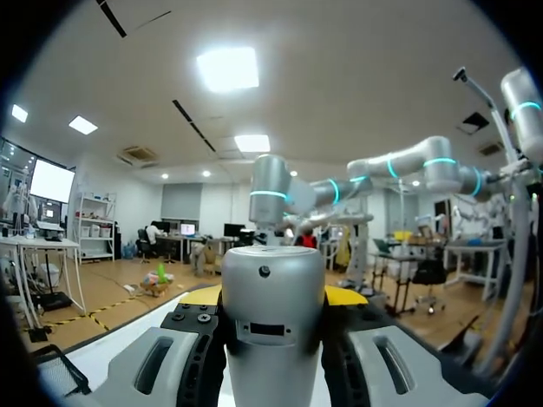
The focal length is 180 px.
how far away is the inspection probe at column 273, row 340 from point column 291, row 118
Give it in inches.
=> Straight-line distance, point column 291, row 118 to the inspection probe at column 273, row 340: 111.2 in.
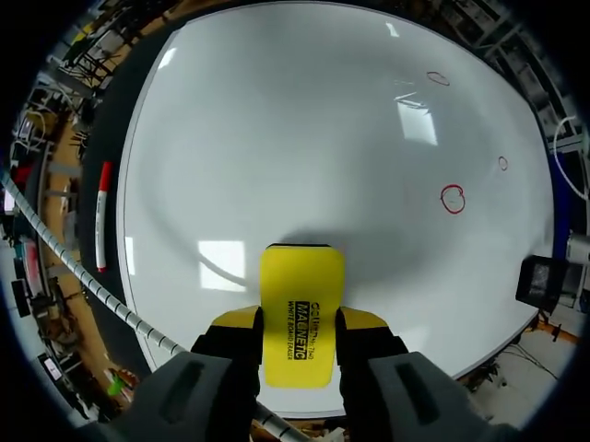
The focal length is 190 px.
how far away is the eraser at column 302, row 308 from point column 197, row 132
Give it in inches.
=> Straight-line distance, point column 197, row 132 to the eraser at column 302, row 308: 6.6 in.
